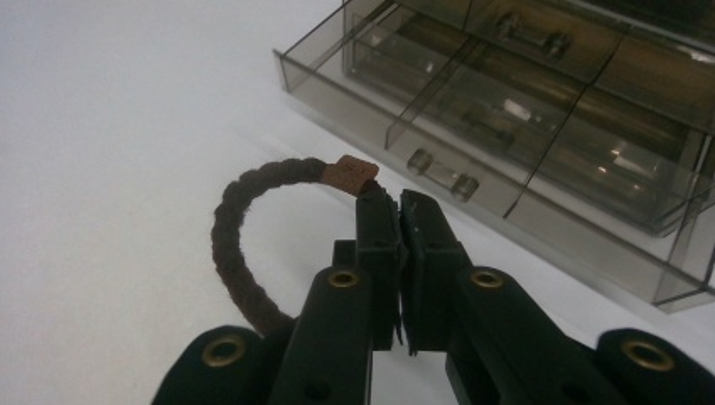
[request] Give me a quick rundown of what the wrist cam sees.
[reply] A black two-finger gripper with brass-colored rivets reaches in from the bottom over a white surface. A dark brown braided loop with a lighter brown patch is by the fingertips. A clear, smoky plastic organizer with divided compartments sits at the upper right.
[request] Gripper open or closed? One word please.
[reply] Closed
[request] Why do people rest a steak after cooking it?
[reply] Resting lets the juices settle back into the meat so fewer run out when you cut it.
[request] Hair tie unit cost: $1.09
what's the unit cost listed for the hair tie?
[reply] $1.09
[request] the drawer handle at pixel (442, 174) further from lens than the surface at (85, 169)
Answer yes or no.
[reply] no
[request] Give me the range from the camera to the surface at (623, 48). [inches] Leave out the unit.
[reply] 6.4
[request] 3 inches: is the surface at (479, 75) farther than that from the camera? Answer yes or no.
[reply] yes
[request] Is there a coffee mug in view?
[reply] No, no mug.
